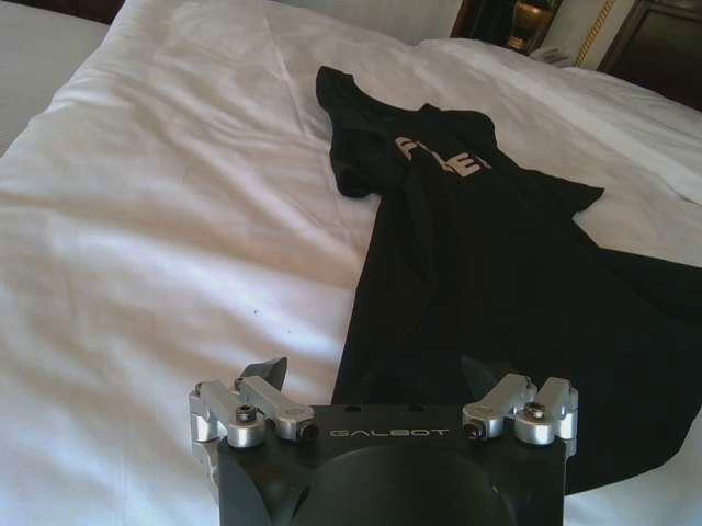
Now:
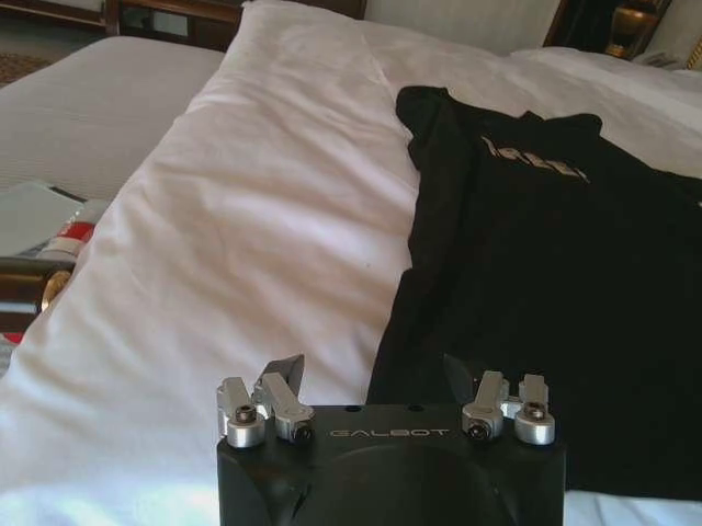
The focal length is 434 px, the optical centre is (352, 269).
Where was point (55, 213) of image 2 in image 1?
out of view
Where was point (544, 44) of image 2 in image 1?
[451, 34]
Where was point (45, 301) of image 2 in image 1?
out of view
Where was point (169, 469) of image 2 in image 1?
out of view
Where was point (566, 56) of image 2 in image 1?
[471, 48]
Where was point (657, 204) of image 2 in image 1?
[553, 216]
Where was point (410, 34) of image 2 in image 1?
[318, 19]
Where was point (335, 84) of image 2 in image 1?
[230, 79]
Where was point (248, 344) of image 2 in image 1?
[96, 448]
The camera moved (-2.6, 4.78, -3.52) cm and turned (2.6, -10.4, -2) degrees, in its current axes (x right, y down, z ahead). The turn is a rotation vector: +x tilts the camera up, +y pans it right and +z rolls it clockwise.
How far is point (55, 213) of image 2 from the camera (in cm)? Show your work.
Match in image 1: out of view, so can't triangulate
Estimated depth: about 59.8 cm
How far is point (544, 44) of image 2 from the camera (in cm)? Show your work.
Match in image 1: (451, 34)
Lens distortion: small
Without the rotation = (451, 34) rotated by (-2.6, 10.4, 2) degrees = (543, 50)
Shift in y = 50 - 44 = 6 px, too small to triangulate
Estimated depth: about 341.5 cm
